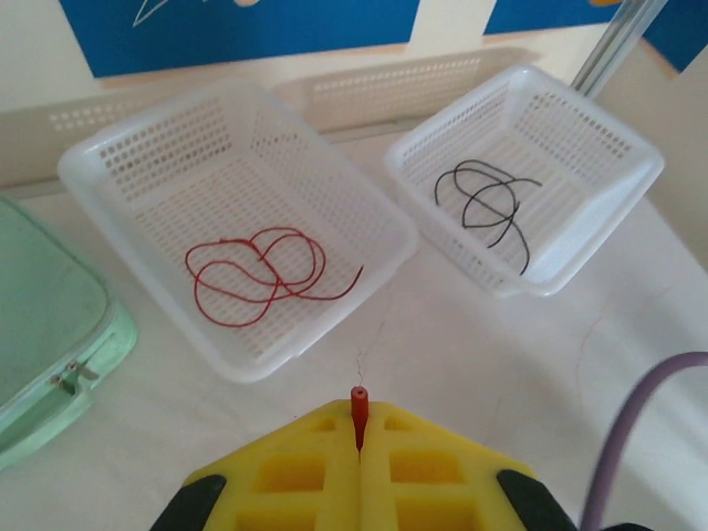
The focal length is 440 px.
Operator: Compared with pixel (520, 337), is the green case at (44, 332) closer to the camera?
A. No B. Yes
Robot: B. Yes
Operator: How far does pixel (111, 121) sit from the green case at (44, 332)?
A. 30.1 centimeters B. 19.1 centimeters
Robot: A. 30.1 centimeters
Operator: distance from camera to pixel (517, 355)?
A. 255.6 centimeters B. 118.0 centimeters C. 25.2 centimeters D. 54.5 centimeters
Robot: D. 54.5 centimeters
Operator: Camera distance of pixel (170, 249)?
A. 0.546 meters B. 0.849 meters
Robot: A. 0.546 meters
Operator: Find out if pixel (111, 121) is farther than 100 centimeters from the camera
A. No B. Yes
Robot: A. No
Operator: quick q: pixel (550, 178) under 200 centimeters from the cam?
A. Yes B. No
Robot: A. Yes
